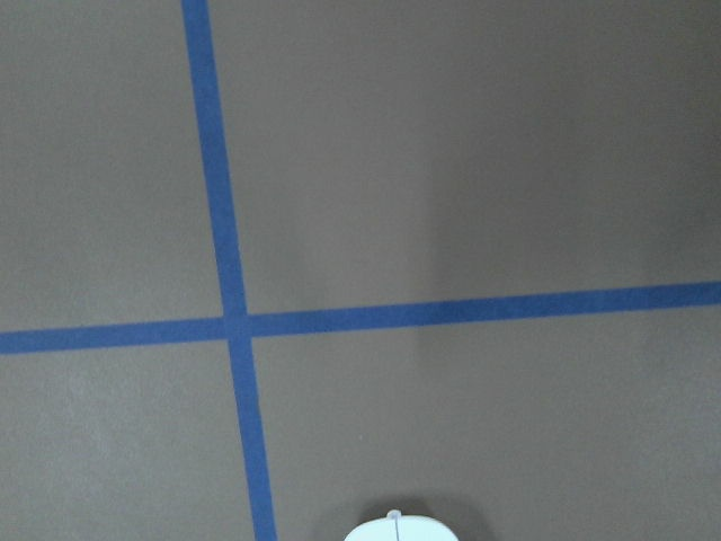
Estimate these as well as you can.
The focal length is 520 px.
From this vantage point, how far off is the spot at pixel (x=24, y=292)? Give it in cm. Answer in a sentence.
The range from the camera to the spot at pixel (x=24, y=292) is 21.9 cm.
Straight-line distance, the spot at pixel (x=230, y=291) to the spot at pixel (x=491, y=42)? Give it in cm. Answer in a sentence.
Taking depth into account, the spot at pixel (x=230, y=291) and the spot at pixel (x=491, y=42) are 14.1 cm apart.
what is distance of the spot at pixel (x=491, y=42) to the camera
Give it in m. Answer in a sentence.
From the viewpoint of this photo, the spot at pixel (x=491, y=42) is 0.195 m away.
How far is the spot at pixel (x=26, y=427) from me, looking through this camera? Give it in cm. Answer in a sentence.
The range from the camera to the spot at pixel (x=26, y=427) is 23.3 cm.
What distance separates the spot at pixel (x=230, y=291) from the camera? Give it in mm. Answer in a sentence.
The distance from the camera to the spot at pixel (x=230, y=291) is 218 mm.
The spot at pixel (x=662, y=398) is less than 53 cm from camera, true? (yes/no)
yes
